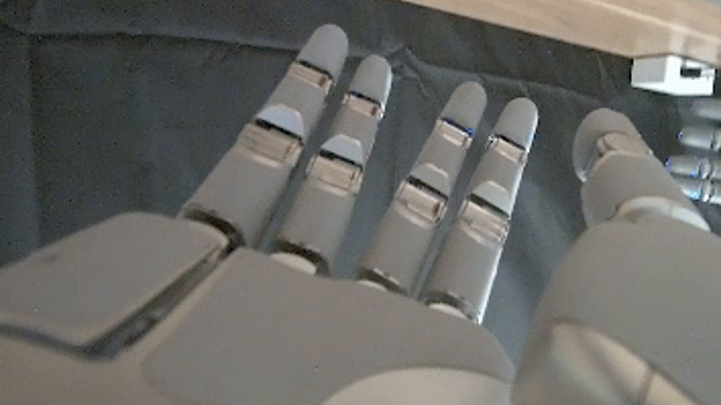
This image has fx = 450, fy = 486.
Question: Camera-to-white power strip @ (677, 72) range, in centimeters? Round it. Don't use digits.
Answer: sixty-five centimetres

Question: Tell me if the spot at pixel (542, 161) is nearer to the camera than 30 centimetres.
Answer: nope

Question: Could you estimate how far the spot at pixel (174, 41) is from the camera, in centimeters? Round it. Don't use digits.
Answer: fifty-two centimetres

Question: Depth of the spot at pixel (149, 25) from the viewer, in centimeters? Round it. Don't use digits.
Answer: fifty-one centimetres

